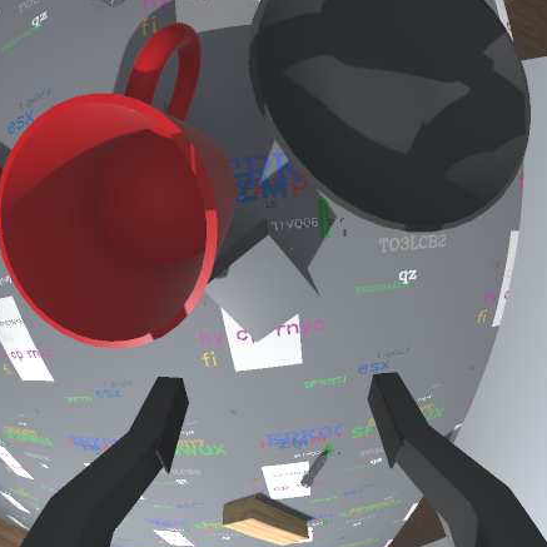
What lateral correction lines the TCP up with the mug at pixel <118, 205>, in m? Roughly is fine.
0.09 meters to the left

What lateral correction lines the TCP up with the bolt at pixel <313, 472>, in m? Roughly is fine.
0.04 meters to the right

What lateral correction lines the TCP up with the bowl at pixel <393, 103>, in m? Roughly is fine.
0.06 meters to the right

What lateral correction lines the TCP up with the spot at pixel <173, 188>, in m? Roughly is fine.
0.05 meters to the left

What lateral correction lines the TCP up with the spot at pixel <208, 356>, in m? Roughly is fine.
0.05 meters to the left

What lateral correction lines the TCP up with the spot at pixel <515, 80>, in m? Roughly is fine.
0.13 meters to the right

